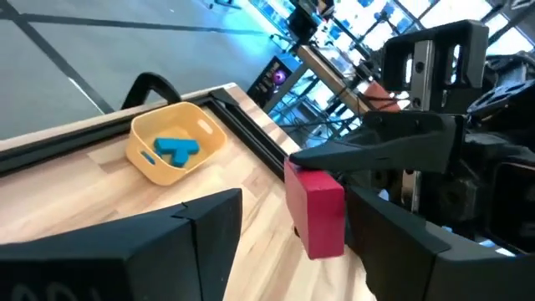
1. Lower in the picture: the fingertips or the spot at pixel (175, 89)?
the fingertips
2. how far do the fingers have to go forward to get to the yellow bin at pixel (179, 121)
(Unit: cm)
roughly 38.3 centimeters
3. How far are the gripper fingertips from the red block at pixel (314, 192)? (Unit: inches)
roughly 0.3 inches
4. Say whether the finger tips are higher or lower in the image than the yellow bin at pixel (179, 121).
lower
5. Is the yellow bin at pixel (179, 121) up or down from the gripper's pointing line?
down
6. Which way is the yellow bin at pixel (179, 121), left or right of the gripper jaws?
left
